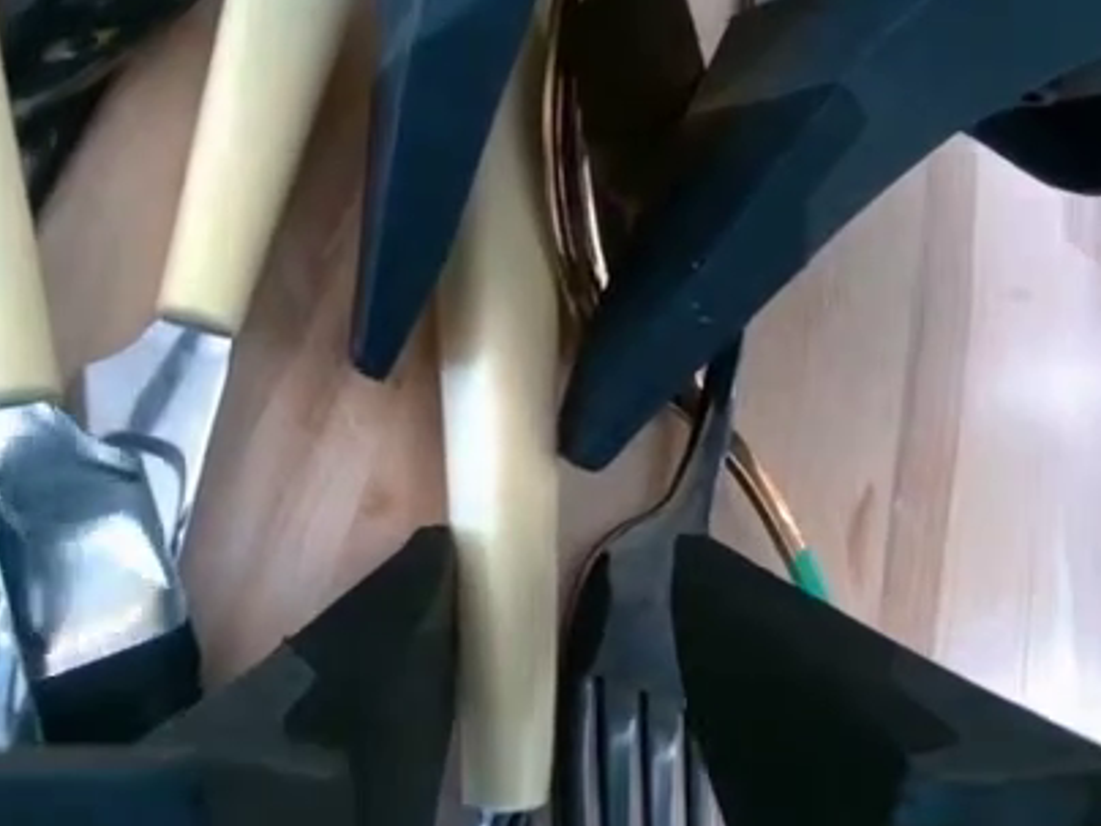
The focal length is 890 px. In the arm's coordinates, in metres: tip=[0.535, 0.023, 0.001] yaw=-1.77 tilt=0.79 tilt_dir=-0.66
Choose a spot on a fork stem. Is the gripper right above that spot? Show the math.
Fork stem: pixel (649, 614)
Spot straight below the gripper: (572, 570)
Offset right in the image ≈ 0.016 m
Offset up in the image ≈ -0.004 m
Image right, in the arm's axes = (cos(yaw), sin(yaw)) = (cos(-1.77), sin(-1.77)) = (-0.198, -0.980)
Image up, in the arm's axes = (-sin(yaw), cos(yaw)) = (0.980, -0.198)
Move = offset right × image right + offset up × image up = 0.016 × (-0.198, -0.980) + (-0.004) × (0.980, -0.198) = (-0.007, -0.015) m
Goal = tip + move = (0.535, 0.023) + (-0.007, -0.015) = (0.528, 0.008) m
Length of the move = √((-0.007)² + (-0.015)²) = 0.017 m
Lined up (within 0.02 m)? 0.017 < 0.02, so yes
